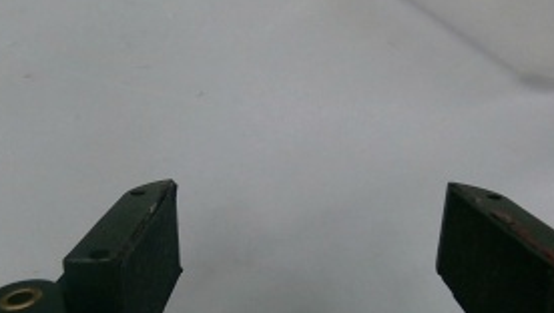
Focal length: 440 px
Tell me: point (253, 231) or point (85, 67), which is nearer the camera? point (253, 231)
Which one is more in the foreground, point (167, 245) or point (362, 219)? point (167, 245)
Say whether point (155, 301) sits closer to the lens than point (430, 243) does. yes
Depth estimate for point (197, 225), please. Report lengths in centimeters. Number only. 15.5
